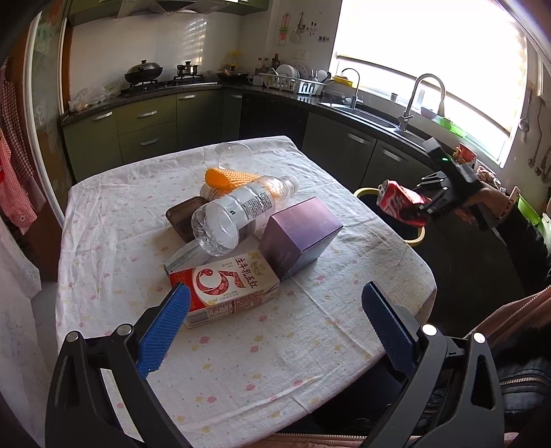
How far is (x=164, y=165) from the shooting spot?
0.415 meters

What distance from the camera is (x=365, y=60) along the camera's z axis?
1058mm

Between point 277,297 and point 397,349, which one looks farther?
point 277,297

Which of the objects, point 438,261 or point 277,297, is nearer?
point 277,297

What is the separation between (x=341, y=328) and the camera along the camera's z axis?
0.222m

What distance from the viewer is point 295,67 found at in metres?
1.384

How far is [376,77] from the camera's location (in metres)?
1.083

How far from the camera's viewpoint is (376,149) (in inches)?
31.81

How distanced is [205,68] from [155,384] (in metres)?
2.263

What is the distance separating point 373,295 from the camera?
9.5cm

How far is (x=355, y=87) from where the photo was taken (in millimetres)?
1176

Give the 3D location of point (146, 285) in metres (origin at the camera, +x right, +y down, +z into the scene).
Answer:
(-0.158, 0.072, 0.223)

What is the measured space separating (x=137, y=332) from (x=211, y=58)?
2291 mm

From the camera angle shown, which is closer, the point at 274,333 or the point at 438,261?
the point at 274,333

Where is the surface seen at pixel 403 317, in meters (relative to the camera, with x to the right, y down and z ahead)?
(0.056, 0.039, 0.073)

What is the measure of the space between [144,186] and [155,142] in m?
1.221

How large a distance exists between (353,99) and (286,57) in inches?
31.79

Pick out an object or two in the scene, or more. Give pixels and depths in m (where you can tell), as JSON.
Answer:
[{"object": "purple box", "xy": [299, 238], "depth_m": 0.219}, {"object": "red-and-white milk carton", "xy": [224, 293], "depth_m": 0.202}, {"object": "brown tray", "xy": [183, 221], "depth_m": 0.299}, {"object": "clear cup", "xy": [232, 153]}, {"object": "clear plastic bottle", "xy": [241, 214]}, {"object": "table", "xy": [241, 362], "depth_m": 0.181}]
